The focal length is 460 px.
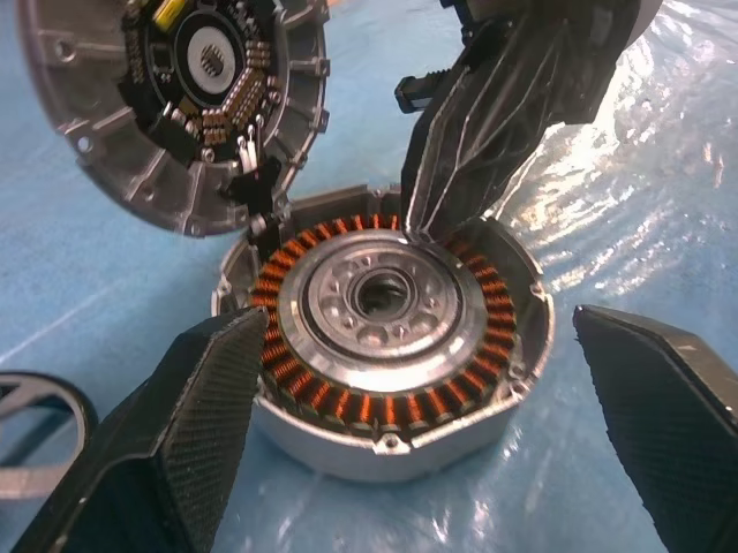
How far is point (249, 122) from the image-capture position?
120mm

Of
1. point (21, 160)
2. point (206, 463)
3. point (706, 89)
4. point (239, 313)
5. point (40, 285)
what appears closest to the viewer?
point (206, 463)

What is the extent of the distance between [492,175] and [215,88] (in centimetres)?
7.3

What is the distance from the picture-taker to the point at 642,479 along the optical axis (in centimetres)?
7.9

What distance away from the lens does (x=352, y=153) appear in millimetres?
207

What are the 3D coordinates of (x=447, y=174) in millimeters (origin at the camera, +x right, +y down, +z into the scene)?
(19, -25, 112)

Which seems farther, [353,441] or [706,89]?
[706,89]

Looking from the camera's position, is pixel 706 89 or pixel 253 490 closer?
pixel 253 490

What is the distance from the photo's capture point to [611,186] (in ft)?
0.647

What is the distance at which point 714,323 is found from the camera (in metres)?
0.150

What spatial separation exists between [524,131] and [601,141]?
0.128 meters

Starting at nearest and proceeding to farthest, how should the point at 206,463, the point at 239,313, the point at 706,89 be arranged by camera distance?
the point at 206,463 < the point at 239,313 < the point at 706,89

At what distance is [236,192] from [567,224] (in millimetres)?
130

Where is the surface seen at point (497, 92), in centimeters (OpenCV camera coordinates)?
(3.1, -4.6, 11.3)

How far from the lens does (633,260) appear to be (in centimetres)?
16.8

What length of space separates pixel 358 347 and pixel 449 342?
0.022 meters

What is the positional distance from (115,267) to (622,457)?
162 mm

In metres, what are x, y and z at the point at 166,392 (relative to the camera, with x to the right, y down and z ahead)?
(-0.029, 0.016, 0.065)

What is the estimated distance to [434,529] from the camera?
11.0 centimetres

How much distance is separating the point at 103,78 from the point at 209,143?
0.094 feet

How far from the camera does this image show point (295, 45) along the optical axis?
0.126m

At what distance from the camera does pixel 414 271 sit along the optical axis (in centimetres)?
12.4

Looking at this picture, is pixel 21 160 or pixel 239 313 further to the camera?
pixel 21 160
